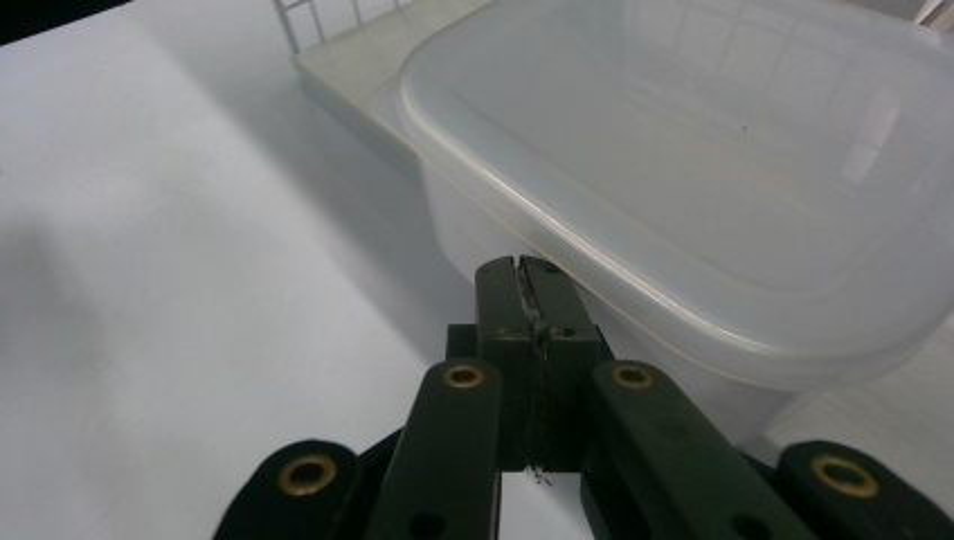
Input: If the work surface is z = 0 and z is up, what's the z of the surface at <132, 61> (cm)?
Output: Its height is 0.0 cm.
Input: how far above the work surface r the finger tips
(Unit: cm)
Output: The tips are 5.6 cm up.
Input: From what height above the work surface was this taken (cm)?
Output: It's 15.2 cm up.
